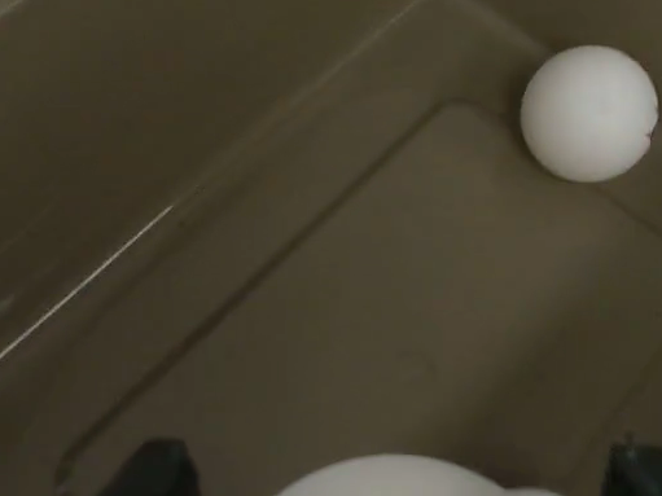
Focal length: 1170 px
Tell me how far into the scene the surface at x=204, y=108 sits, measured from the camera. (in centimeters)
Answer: 32.5 centimeters
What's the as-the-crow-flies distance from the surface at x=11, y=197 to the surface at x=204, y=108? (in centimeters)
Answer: 6.6 centimeters
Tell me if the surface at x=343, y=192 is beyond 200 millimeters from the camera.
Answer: Yes
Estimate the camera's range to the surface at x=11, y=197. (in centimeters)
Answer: 28.1 centimeters
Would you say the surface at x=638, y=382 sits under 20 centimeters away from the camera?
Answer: No
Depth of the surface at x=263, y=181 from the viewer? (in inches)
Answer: 13.9 inches
